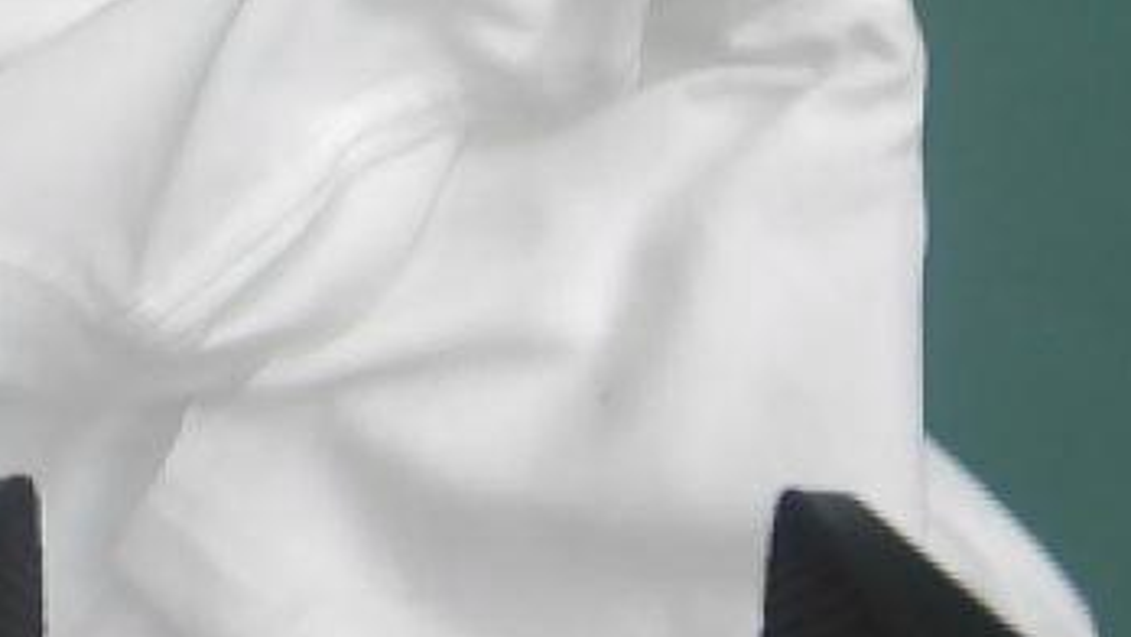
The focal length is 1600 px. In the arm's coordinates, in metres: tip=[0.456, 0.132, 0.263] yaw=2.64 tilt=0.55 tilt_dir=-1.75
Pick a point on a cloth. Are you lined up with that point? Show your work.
Cloth: at (411, 258)
Spot straight below the gripper: (559, 506)
Offset right in the picture ≈ -0.028 m
Offset up in the picture ≈ 0.043 m
Picture right, in the arm's axes = (cos(yaw), sin(yaw)) = (cos(2.64), sin(2.64)) = (-0.877, 0.481)
Picture up, in the arm's axes = (-sin(yaw), cos(yaw)) = (-0.481, -0.877)
Move = offset right × picture right + offset up × picture up = -0.028 × (-0.877, 0.481) + 0.043 × (-0.481, -0.877) = (0.004, -0.051) m
New position = tip + move = (0.456, 0.132) + (0.004, -0.051) = (0.460, 0.081) m
Length of the move = √(0.004² + (-0.051)²) = 0.051 m
Lined up (within 0.02 m)? 0.051 ≥ 0.02, so no
